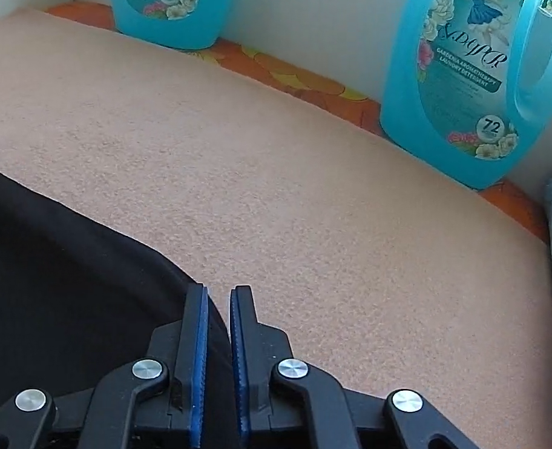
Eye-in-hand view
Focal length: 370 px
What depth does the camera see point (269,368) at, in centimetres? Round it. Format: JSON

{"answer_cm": 8}

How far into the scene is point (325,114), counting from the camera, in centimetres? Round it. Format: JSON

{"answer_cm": 35}

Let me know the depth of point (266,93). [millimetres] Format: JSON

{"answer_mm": 354}

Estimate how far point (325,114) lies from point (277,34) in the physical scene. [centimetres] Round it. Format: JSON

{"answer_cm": 14}

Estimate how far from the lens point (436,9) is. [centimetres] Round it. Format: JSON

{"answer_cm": 26}

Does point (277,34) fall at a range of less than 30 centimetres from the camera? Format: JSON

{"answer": false}

